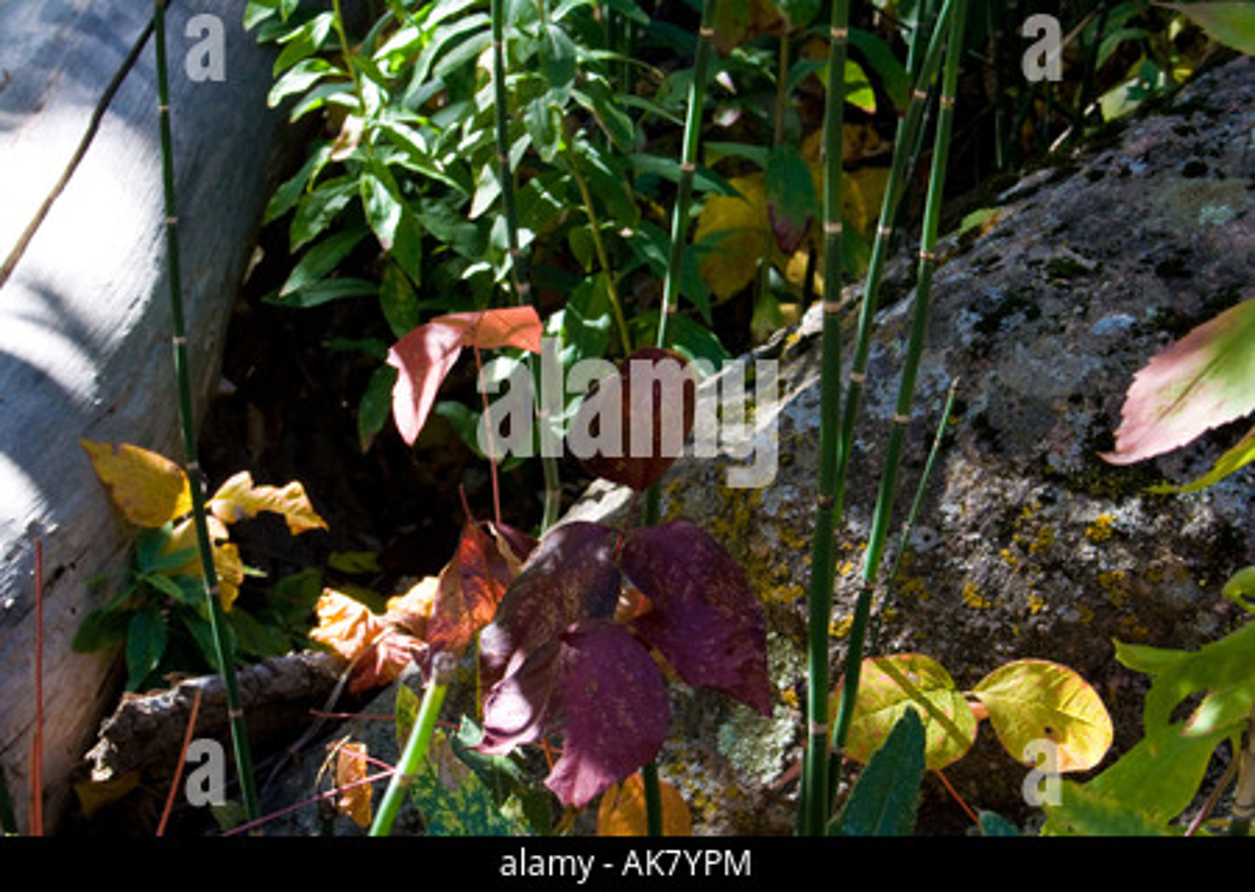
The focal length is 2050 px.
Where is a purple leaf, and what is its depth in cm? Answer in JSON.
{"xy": [701, 611], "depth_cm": 86.2}
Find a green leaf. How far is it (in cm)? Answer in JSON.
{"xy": [1047, 712], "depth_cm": 99.1}
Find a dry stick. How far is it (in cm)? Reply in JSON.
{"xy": [40, 706], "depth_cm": 90.0}
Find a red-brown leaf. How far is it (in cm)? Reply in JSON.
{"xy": [497, 327], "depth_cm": 91.2}
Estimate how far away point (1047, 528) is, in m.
1.201
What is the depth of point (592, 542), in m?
0.867
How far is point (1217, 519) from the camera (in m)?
1.170
